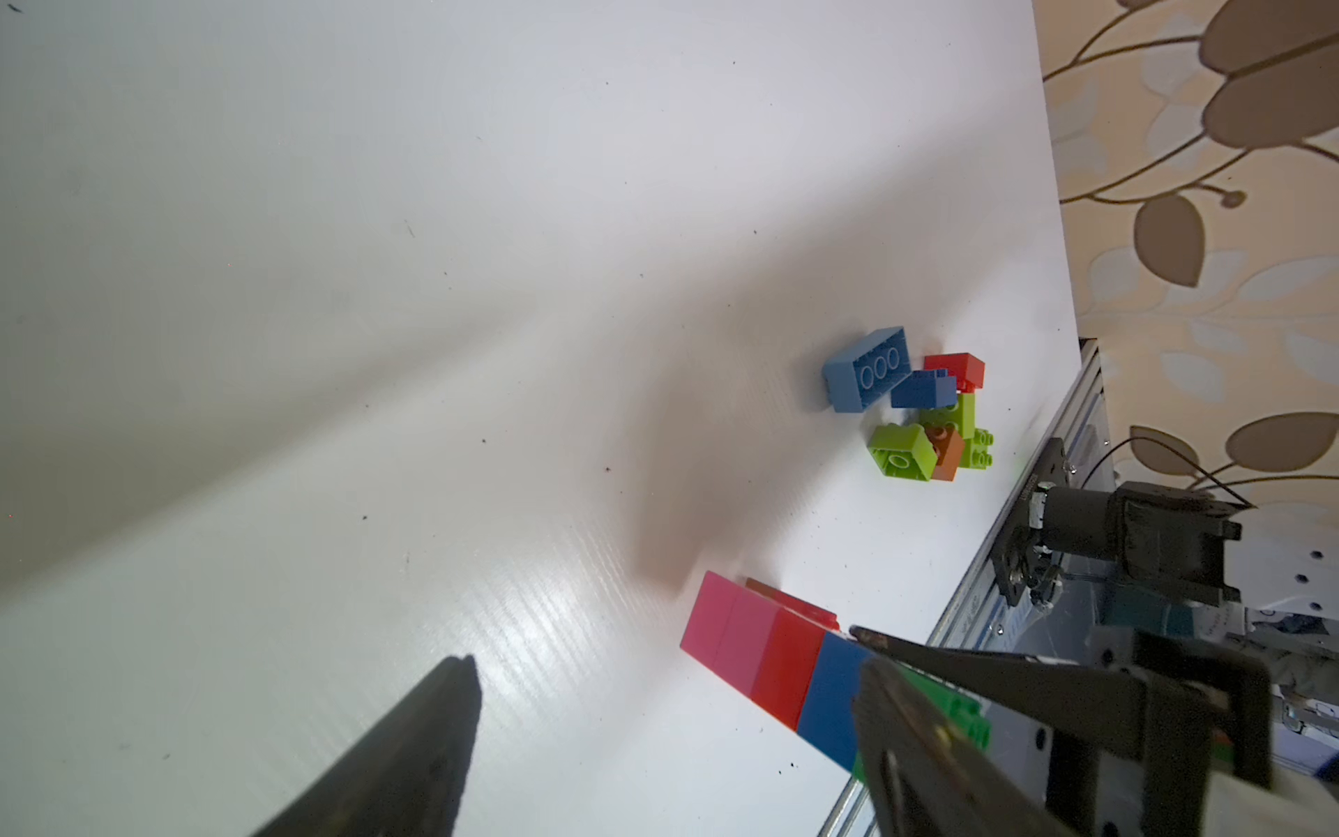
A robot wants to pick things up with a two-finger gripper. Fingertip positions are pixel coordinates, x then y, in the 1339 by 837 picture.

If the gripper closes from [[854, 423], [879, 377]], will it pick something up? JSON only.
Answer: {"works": false, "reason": "misses"}

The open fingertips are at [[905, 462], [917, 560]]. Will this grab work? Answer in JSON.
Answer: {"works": false, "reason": "finger_hits_object"}

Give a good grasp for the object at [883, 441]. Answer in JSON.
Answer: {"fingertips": [[874, 487], [909, 421]]}

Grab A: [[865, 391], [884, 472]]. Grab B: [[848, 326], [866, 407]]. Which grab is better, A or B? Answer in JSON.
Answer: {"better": "B", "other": "finger_hits_object"}

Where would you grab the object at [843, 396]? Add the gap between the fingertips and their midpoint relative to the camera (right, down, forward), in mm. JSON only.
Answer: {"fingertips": [[845, 317], [868, 417]], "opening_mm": 66, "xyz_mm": [124, -29, 304]}

